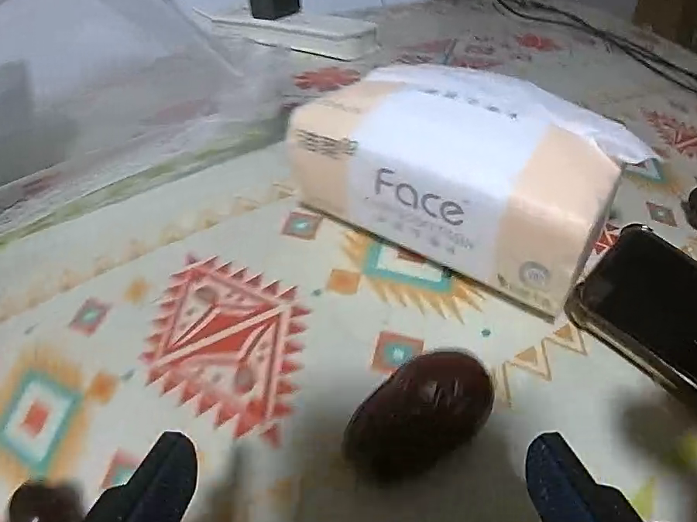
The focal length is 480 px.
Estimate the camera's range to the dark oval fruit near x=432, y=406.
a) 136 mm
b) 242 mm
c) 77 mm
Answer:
a
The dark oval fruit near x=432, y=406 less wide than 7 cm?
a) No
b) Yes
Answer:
b
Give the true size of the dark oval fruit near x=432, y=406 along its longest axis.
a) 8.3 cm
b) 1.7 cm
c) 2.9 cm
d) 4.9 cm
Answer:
d
